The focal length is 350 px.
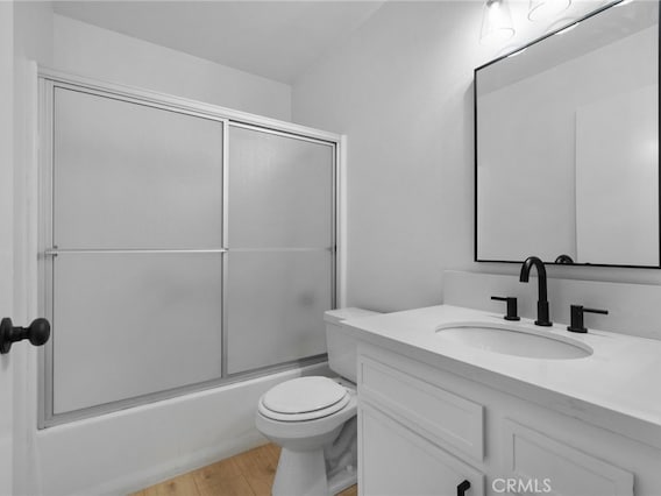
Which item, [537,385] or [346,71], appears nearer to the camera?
[537,385]

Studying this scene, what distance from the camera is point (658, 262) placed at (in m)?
0.97

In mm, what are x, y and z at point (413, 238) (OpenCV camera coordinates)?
(426, -51, 1770)

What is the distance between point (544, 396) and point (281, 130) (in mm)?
1911

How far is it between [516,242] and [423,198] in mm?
526

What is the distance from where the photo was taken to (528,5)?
1288 mm

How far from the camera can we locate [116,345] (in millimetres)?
1641

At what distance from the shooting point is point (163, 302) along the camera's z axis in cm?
176

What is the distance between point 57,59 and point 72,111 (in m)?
0.84

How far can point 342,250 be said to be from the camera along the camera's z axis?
2.30 metres

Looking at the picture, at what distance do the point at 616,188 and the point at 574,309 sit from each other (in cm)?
40

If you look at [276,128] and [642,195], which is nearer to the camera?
[642,195]

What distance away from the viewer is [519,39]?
1.32 meters

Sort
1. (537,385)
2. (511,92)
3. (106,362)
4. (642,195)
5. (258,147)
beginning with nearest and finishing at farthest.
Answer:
1. (537,385)
2. (642,195)
3. (511,92)
4. (106,362)
5. (258,147)

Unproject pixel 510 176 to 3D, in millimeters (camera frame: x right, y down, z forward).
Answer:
(702, -279, 1341)

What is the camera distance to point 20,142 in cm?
133

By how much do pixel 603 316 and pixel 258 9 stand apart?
2227mm

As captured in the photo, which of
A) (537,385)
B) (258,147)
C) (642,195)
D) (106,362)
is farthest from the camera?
(258,147)

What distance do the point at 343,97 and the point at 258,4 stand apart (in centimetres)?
69

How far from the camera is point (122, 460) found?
5.23ft

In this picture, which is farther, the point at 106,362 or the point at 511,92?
the point at 106,362

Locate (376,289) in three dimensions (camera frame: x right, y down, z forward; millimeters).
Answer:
(272, 242, 2047)

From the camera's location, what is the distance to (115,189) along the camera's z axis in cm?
164
